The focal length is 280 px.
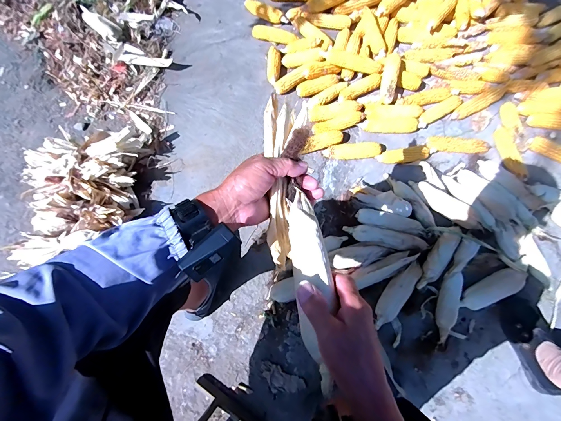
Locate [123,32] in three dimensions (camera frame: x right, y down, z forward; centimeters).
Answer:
(-61.1, -69.4, 109.2)

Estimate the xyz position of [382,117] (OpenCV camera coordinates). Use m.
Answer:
(0.363, -0.329, 0.996)

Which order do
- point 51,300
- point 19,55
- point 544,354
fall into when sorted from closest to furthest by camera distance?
point 51,300 → point 544,354 → point 19,55

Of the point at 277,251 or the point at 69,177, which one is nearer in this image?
the point at 277,251

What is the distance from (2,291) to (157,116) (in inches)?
36.05

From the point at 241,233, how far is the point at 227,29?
0.876m

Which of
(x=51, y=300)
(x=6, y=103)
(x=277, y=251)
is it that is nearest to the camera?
(x=51, y=300)

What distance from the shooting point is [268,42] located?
114.1 cm

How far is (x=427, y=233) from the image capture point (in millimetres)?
881

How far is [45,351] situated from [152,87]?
41.71 inches

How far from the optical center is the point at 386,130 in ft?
3.319

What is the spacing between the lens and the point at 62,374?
0.823 feet

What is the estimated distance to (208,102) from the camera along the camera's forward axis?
1.054 meters

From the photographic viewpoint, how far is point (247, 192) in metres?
0.353

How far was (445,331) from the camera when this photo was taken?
0.778 m

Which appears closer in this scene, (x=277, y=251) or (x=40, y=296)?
(x=40, y=296)

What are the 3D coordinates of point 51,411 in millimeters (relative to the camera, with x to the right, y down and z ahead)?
(-201, 176, 246)

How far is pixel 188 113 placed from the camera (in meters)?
1.050

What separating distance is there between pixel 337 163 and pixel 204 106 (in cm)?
54.0

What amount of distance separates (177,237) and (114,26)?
45.61 inches

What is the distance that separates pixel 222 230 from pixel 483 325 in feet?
2.892

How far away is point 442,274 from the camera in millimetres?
820
